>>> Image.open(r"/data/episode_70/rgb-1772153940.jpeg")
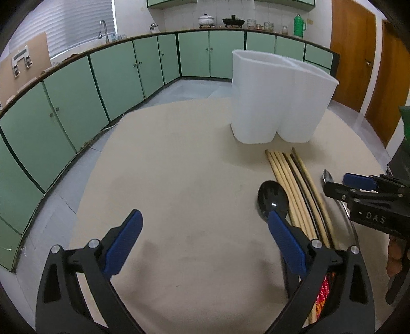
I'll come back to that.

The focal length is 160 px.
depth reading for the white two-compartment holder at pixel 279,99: 15.2 cm
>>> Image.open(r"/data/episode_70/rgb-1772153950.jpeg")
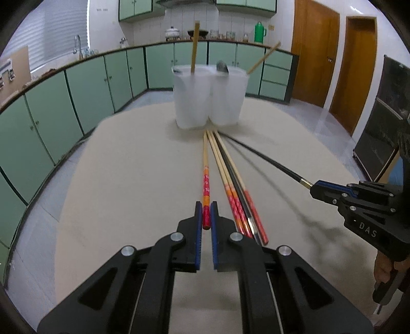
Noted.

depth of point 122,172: 23.1 cm
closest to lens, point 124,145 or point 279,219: point 279,219
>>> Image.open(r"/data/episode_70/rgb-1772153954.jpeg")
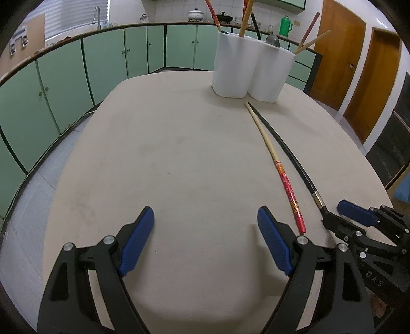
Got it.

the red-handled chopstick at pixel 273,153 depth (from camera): 18.0 cm
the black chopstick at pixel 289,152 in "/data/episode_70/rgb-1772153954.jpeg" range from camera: 18.7 cm
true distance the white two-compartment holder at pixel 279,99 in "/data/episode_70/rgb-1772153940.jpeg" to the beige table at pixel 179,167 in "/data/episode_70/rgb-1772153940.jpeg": 14.5 cm
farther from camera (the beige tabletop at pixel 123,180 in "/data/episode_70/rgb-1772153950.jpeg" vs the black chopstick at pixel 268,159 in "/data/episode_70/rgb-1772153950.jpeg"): the black chopstick
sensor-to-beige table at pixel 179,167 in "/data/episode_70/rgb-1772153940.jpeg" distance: 19.5 cm
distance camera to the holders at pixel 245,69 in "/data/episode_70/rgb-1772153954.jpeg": 22.6 cm
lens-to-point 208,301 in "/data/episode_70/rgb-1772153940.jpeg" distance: 9.6 cm
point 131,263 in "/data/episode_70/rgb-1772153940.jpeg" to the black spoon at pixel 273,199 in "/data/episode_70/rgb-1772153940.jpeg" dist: 15.4 cm
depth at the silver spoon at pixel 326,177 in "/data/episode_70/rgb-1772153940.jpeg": 16.7 cm
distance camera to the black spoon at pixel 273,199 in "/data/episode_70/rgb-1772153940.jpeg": 15.0 cm
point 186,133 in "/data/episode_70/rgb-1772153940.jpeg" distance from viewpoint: 24.1 cm
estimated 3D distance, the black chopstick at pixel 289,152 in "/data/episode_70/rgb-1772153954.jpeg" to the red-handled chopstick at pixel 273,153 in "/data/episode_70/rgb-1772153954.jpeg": 2.9 cm
